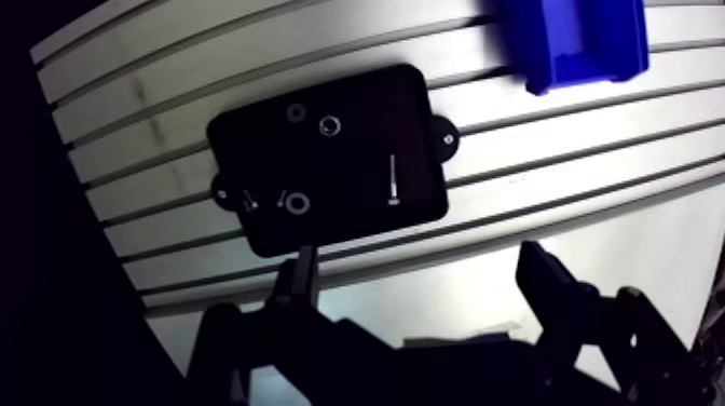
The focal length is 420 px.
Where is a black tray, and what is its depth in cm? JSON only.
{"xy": [356, 162], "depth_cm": 38.1}
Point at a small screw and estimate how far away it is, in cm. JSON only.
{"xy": [250, 199], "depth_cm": 39.5}
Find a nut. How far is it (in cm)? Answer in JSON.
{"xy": [330, 126], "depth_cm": 36.5}
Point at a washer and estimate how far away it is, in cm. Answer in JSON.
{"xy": [295, 201], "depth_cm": 39.9}
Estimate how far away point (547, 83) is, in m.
0.290
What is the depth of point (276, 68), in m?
0.358
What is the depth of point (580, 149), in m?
0.376
